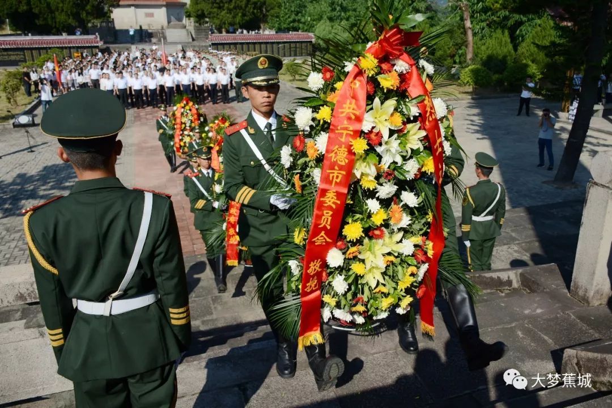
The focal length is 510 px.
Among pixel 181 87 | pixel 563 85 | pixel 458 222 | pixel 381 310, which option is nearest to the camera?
pixel 381 310

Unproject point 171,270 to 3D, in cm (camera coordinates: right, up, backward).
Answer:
(-67, -33, -258)

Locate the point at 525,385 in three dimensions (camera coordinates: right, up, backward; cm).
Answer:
(149, -123, -350)

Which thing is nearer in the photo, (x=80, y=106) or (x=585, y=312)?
(x=80, y=106)

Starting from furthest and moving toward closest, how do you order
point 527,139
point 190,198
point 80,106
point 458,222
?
point 527,139
point 458,222
point 190,198
point 80,106

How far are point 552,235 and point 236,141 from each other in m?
5.74

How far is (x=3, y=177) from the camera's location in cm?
1247

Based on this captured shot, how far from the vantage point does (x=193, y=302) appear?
5.87 m

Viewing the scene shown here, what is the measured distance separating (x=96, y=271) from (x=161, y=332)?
470mm

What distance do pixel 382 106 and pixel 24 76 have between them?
26.5m

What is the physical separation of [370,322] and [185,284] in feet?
4.26

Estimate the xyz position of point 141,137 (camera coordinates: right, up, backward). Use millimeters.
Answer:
(-5293, 2148, -16578)

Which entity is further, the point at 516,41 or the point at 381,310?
the point at 516,41

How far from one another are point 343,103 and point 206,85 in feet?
71.5

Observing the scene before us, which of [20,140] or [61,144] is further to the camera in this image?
[20,140]

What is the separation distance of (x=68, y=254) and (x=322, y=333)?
5.97ft

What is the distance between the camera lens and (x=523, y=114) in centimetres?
1859

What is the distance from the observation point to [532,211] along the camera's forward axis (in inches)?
342

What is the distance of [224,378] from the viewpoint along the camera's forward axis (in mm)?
3717

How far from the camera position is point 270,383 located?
3.62 meters

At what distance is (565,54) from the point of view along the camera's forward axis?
10180mm

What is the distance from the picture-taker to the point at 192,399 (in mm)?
3461

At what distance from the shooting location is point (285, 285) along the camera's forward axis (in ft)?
13.0
